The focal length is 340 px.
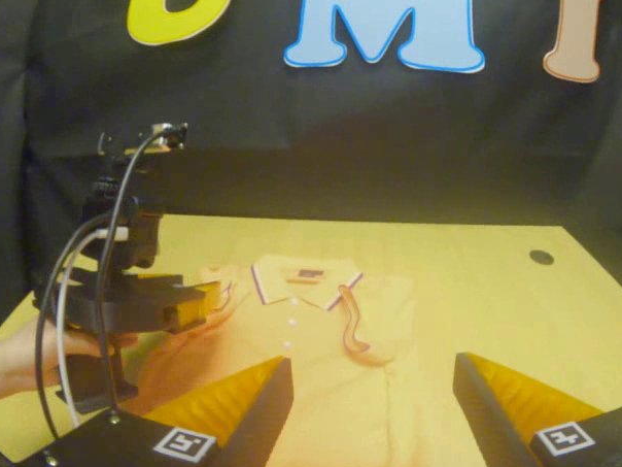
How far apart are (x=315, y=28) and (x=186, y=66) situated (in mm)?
265

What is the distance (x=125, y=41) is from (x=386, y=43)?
562mm

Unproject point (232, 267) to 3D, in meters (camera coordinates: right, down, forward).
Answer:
(-0.131, 0.063, 0.533)

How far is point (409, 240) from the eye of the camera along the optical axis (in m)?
0.612

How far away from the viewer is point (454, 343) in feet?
1.203

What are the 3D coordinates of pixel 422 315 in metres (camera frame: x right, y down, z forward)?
(0.150, 0.130, 0.423)

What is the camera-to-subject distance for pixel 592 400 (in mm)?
233

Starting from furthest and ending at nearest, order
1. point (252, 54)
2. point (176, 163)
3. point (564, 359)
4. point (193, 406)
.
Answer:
point (176, 163)
point (252, 54)
point (564, 359)
point (193, 406)

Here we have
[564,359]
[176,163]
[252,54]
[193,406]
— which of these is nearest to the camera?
[193,406]

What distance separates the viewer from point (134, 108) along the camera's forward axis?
59.5 cm

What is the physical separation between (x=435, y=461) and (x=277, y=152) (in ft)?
1.961

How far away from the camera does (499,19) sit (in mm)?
390

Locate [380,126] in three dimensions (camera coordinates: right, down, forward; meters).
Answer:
(0.120, -0.219, 0.558)

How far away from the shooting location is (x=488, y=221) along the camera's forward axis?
2.107 ft

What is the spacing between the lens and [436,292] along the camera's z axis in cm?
46.5

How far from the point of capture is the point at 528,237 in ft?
1.930

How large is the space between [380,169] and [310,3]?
1.273 ft

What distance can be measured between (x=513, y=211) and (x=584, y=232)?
0.741ft

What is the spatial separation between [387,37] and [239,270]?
508mm

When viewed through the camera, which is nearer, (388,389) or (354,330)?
(388,389)

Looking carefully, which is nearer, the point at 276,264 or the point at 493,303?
the point at 493,303

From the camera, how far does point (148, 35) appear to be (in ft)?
1.672

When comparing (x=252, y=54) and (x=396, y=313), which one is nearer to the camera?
(x=396, y=313)
